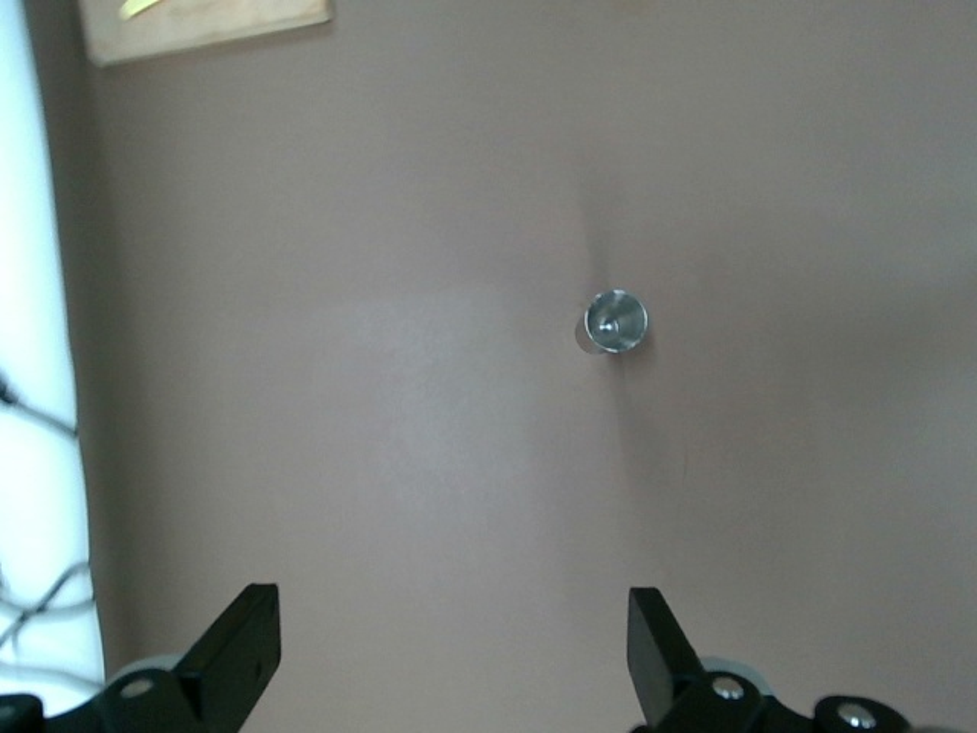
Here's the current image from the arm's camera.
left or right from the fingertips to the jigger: right
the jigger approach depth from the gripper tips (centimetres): 39
